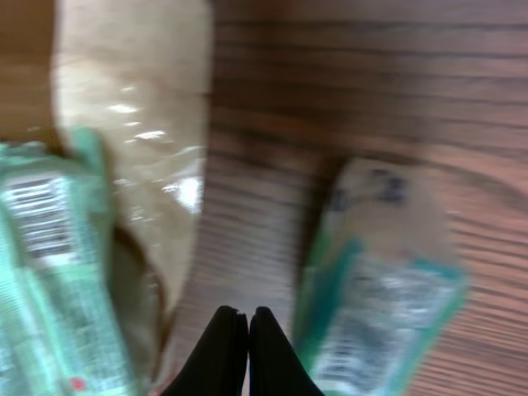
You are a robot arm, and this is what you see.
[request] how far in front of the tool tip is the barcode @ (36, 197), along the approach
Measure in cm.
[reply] 2.1 cm.
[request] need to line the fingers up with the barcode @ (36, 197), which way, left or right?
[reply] Left.
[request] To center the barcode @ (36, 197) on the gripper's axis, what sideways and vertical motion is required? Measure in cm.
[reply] Left 5.8 cm and up 2.7 cm.
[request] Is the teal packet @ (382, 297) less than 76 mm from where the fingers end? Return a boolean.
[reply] True
